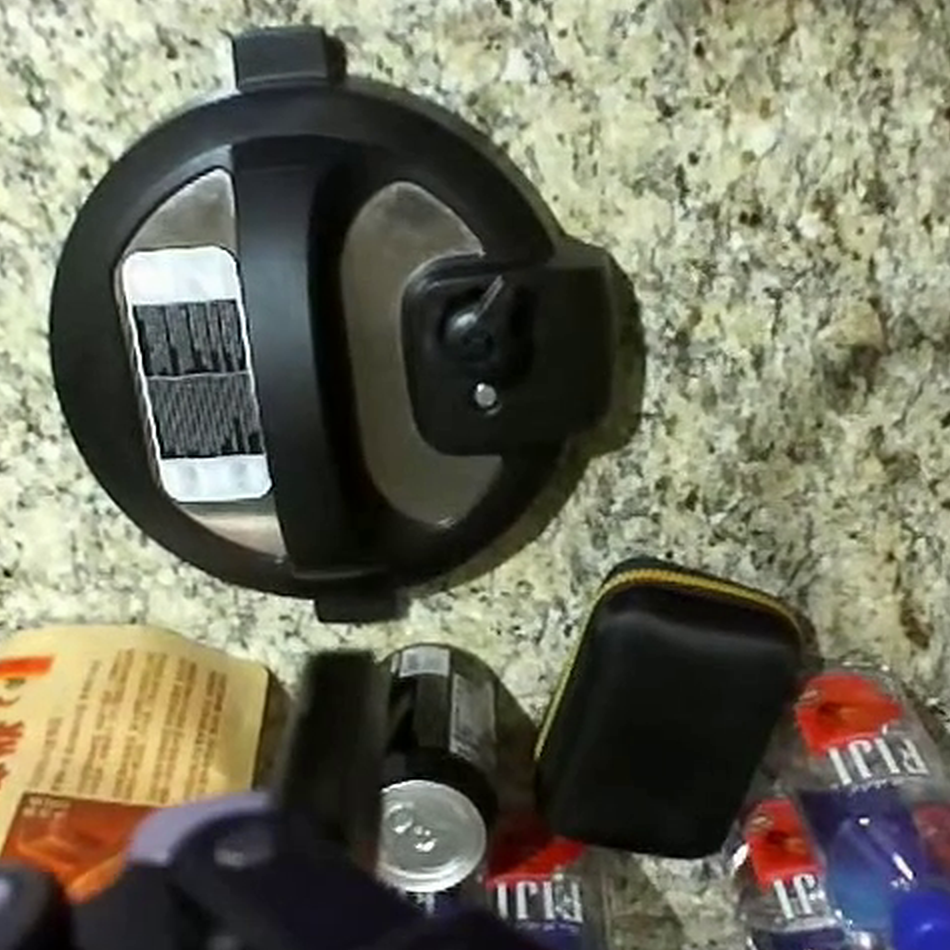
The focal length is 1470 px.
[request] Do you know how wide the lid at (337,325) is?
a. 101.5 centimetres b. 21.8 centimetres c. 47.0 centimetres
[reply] b.
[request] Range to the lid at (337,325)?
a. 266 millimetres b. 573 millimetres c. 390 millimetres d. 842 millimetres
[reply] b.
